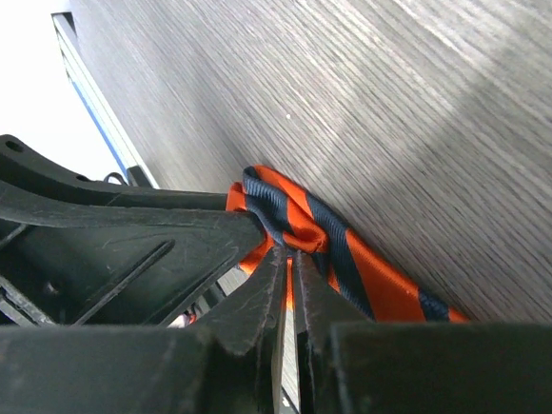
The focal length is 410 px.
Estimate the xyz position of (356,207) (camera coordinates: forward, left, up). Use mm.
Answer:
(127, -25, 0)

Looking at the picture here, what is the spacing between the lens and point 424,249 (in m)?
0.109

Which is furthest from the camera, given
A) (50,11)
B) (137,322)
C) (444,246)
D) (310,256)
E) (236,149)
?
(50,11)

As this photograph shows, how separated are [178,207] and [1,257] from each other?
65 mm

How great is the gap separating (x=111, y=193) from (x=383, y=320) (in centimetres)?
12.2

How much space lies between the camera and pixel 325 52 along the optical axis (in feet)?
0.372

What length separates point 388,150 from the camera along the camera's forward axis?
0.107 meters

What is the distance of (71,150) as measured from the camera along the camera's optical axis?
60.2cm

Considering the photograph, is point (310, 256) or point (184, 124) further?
point (184, 124)

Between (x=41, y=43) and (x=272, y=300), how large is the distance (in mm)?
489

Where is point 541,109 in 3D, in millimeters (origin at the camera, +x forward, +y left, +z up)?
(71, -48, 17)

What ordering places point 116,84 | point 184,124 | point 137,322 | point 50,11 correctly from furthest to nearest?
point 50,11
point 116,84
point 184,124
point 137,322

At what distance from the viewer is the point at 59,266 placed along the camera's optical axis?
0.159 meters

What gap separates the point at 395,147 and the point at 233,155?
3.94 inches

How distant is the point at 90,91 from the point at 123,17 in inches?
7.64

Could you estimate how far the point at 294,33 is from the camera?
0.121 meters

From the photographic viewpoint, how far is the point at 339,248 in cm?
13.6

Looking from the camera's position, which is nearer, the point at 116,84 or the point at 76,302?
the point at 76,302

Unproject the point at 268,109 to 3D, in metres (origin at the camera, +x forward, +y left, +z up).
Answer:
(0.149, 0.002, 0.035)

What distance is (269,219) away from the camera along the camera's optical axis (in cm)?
15.8

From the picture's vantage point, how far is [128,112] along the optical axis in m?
0.330

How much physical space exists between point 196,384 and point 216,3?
0.487 ft
